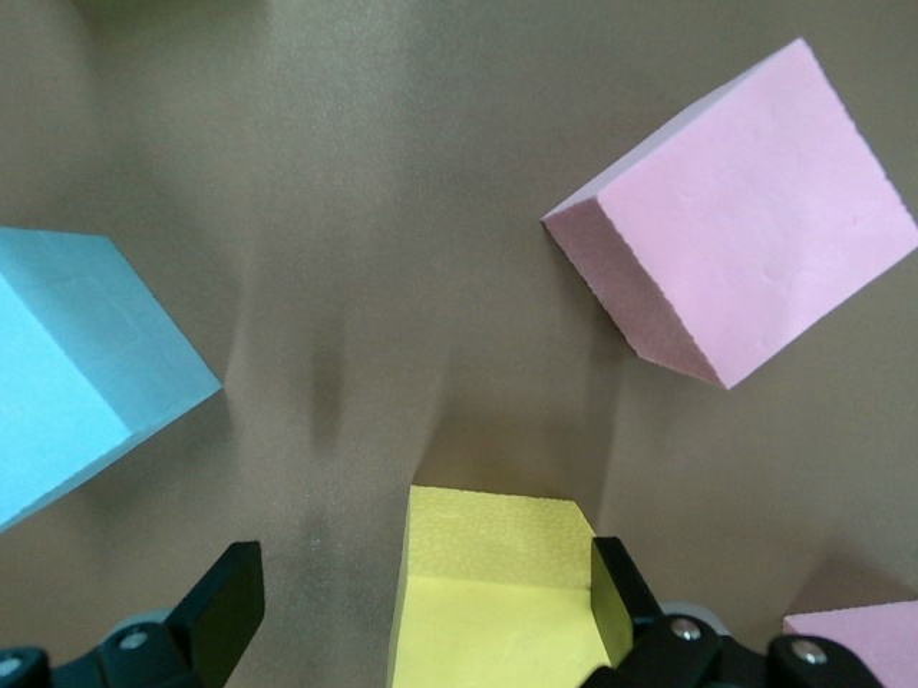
Working rightmost-first in the camera view, which should be grasped before the other, the yellow block @ (495,588) or the pink block @ (739,230)?
A. the yellow block
B. the pink block
Answer: B.
From the camera's viewpoint, should the yellow block @ (495,588) be moved right or left to close the sideways gap to the pink block @ (739,230)?
A. right
B. left
Answer: A.
